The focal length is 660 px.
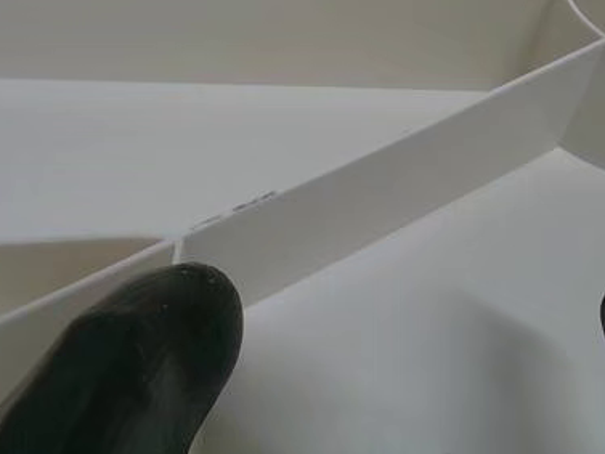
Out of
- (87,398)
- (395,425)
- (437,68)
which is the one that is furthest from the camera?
(437,68)

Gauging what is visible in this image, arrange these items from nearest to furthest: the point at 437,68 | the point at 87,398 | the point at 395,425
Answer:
the point at 87,398
the point at 395,425
the point at 437,68

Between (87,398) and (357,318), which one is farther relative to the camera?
(357,318)

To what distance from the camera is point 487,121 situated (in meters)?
0.136

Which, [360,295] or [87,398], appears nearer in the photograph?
[87,398]

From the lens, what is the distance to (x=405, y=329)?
0.134m

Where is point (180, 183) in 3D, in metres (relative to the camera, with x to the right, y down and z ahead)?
(-0.029, -0.010, 0.159)

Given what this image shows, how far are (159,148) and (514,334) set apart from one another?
0.314 ft

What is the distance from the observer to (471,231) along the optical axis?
5.85 inches

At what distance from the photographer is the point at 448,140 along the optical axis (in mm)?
133

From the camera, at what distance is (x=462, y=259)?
14.4cm

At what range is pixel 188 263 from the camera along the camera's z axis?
9.8 cm

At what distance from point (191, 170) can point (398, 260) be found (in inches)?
2.16

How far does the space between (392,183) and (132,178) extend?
0.212 feet

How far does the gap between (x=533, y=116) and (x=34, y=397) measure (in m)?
0.121

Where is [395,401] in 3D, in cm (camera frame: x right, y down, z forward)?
(1.8, 3.4, 12.4)

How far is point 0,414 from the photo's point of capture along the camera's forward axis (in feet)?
0.208

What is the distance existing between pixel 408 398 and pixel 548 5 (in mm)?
98

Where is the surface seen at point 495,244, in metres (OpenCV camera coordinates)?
(0.044, 0.004, 0.146)

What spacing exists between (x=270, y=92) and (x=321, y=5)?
2.9 cm

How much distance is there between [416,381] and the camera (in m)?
0.127

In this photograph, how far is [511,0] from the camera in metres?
0.152
